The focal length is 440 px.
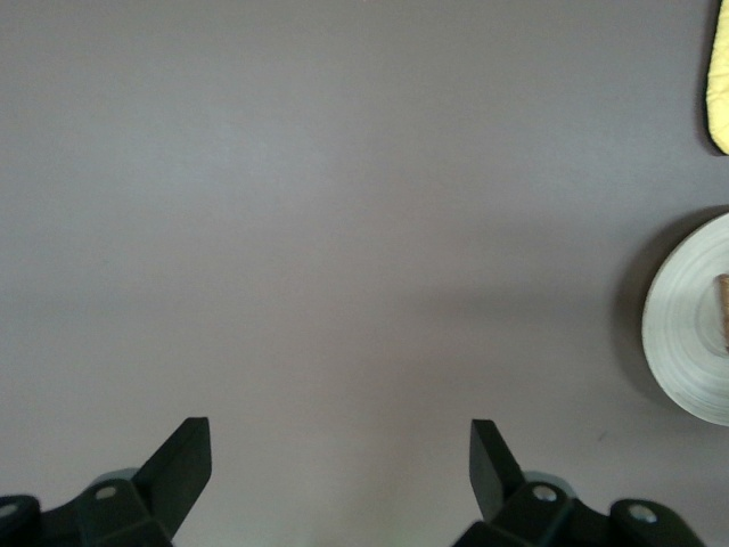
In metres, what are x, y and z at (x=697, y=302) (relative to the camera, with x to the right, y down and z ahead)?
(0.441, 0.032, 0.586)

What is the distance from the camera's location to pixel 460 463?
2.158ft

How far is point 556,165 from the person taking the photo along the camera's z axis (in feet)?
1.884

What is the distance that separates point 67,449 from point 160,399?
17.2 centimetres

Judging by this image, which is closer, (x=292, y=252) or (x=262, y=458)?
(x=292, y=252)

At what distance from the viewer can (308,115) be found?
1.862ft

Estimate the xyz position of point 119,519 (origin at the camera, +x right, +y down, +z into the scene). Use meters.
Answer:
(-0.053, 0.051, 0.093)

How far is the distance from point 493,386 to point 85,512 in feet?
1.963

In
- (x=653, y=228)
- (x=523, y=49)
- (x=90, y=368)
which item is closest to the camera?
(x=523, y=49)

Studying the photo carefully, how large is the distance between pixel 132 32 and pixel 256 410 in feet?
1.744

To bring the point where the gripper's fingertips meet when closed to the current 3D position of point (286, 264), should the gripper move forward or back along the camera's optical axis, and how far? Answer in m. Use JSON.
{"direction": "forward", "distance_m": 0.441}

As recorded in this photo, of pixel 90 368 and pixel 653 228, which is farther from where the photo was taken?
pixel 90 368

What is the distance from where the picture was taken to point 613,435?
645mm

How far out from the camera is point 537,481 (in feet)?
0.366

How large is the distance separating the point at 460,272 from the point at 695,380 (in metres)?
0.353

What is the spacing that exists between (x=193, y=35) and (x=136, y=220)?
0.822 feet

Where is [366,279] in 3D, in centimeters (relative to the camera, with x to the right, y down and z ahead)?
(-0.3, 0.2, 60.7)

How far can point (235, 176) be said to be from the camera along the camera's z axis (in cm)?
58.4

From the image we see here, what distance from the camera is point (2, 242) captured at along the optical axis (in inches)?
23.93

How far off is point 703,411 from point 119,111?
88.0cm

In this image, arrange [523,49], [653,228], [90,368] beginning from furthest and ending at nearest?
[90,368], [653,228], [523,49]

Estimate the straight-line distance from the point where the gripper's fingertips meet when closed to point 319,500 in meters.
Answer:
0.585

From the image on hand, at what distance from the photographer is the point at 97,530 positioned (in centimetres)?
8.9

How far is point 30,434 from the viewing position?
663mm

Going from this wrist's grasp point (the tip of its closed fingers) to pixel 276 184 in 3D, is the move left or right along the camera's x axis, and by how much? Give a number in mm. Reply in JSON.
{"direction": "left", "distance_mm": 111}

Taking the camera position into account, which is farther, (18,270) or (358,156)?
(18,270)

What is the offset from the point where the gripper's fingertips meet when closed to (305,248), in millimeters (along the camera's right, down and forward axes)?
(-74, -102, 436)
